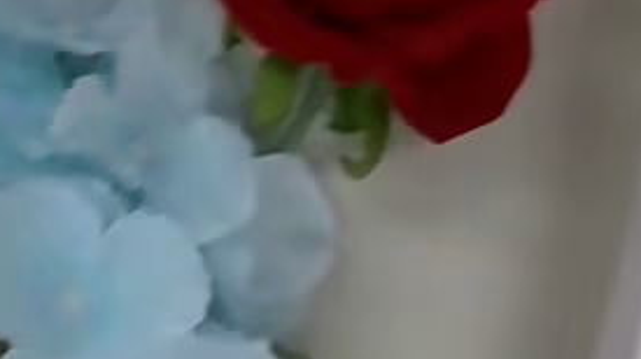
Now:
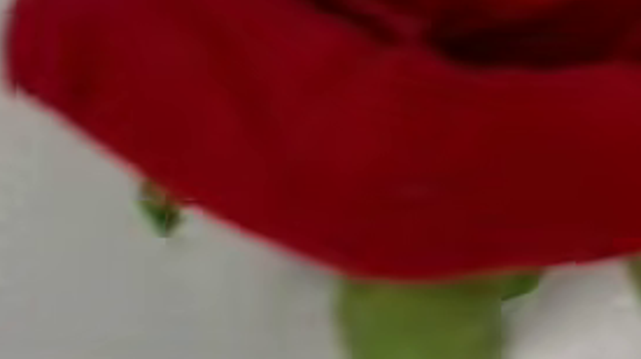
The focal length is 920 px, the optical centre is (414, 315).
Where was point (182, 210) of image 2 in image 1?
[241, 42]
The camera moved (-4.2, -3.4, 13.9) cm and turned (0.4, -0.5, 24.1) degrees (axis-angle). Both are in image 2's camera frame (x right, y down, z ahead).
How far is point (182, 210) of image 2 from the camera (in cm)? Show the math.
In image 1: (241, 42)
Lens distortion: small
With the camera's turn undone = (241, 42) rotated by (-0.4, 0.5, -24.1) degrees = (155, 142)
Shift in y = 142 - 210 = -68 px
Pixels from centre = 142 - 315 = -173 px
Depth = (focal length × move down - pixels from centre × move ahead) / shift = (920 × (-3.4) - (-173) × 13.9) / (-68) = (-3128 - (-2404.7)) / (-68) = -723.3 / (-68) = 10.6 cm
